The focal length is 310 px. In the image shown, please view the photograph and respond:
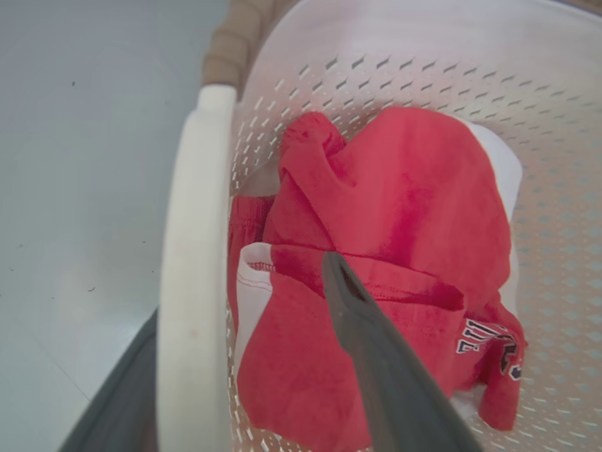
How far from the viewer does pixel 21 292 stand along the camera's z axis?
19.0 centimetres

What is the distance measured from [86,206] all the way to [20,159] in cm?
5.6

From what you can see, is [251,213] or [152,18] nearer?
[251,213]

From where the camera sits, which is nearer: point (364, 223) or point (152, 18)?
point (364, 223)

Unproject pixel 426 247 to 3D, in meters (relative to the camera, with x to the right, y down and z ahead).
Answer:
(0.068, 0.011, 0.175)

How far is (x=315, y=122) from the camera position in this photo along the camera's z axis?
0.155 m

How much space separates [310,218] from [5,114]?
0.229 metres

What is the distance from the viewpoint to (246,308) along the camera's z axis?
0.143 m

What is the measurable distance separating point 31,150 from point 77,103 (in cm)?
4.7

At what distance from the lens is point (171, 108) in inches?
8.79

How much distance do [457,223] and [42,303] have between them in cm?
27.3

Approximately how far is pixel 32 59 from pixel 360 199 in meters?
0.252

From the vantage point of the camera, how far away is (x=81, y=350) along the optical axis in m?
0.200

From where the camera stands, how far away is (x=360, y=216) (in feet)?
0.508

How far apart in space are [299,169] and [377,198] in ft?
0.144

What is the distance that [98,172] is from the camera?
20.7 centimetres

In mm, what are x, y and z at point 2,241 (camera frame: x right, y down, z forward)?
(-205, 11, 187)

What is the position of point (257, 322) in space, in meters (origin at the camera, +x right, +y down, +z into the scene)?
(-0.021, 0.046, 0.144)

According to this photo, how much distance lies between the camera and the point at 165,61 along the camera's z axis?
0.224 m

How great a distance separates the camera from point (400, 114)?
0.529ft
